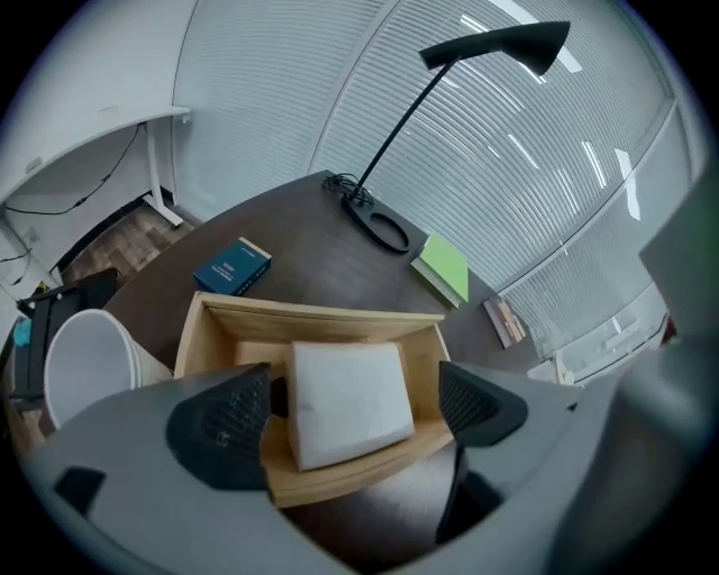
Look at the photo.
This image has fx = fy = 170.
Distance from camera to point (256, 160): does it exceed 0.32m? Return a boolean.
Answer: true
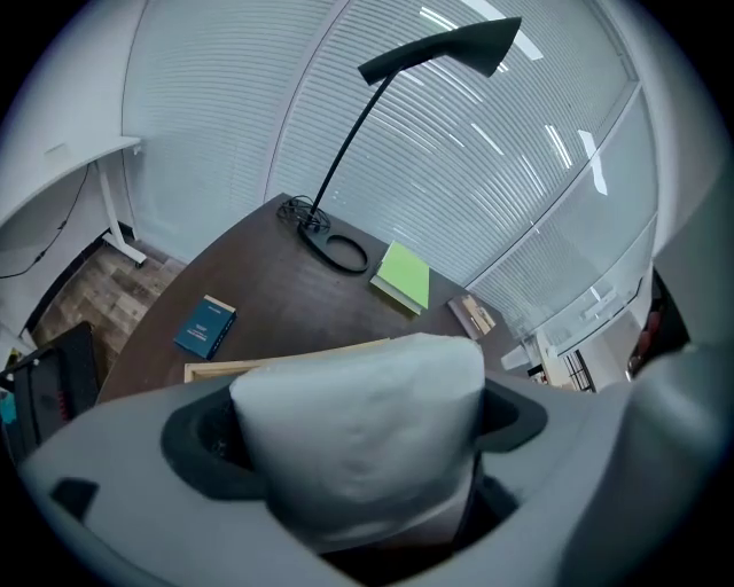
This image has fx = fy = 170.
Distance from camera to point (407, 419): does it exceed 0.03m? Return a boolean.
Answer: true
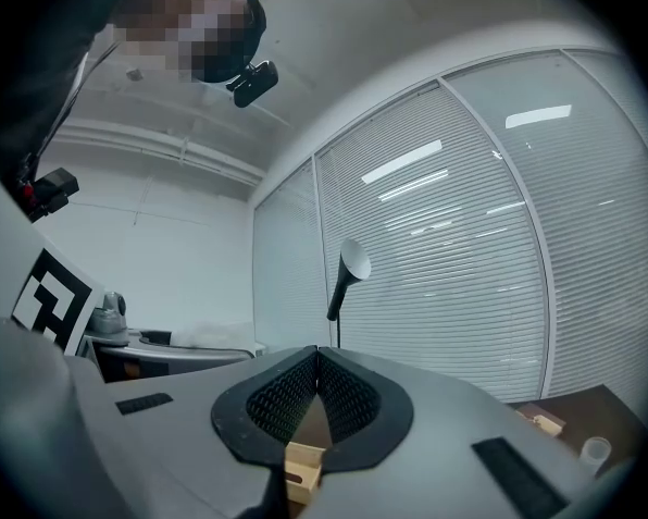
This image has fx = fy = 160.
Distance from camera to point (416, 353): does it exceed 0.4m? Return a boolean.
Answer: true
